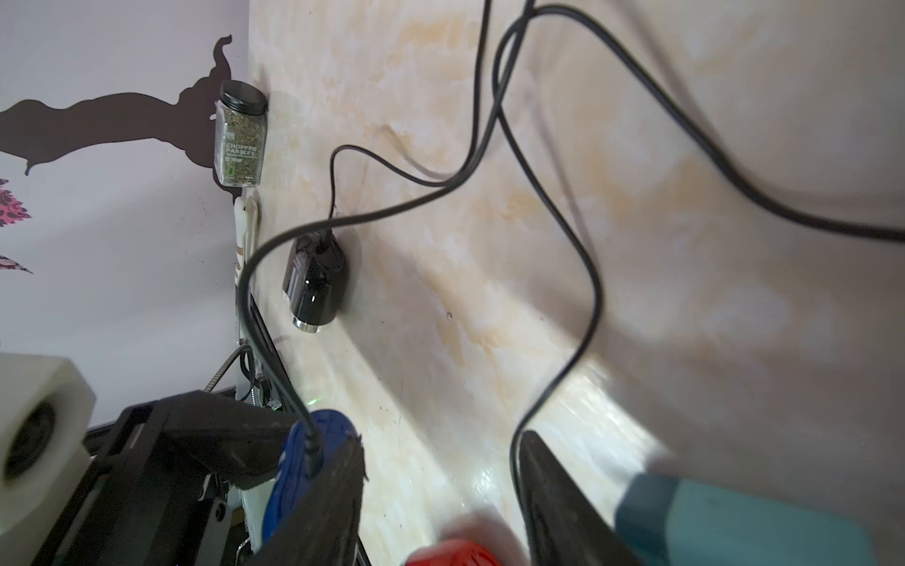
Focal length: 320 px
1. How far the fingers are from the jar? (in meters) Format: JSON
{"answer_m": 0.392}
